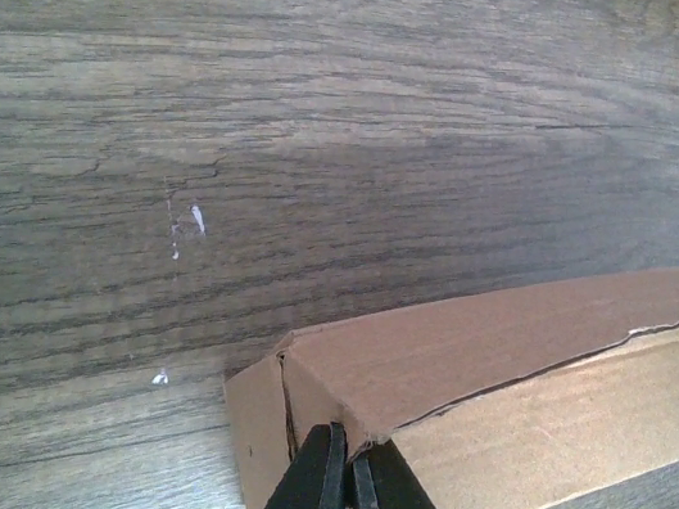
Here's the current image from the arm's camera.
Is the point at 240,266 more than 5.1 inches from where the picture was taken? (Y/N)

Y.

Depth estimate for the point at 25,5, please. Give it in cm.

19.5 centimeters.

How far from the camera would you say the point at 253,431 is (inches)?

6.3 inches.

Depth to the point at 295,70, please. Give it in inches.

9.1 inches.

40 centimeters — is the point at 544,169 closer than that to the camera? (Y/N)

Y.

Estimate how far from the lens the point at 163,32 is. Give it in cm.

21.2 centimeters.

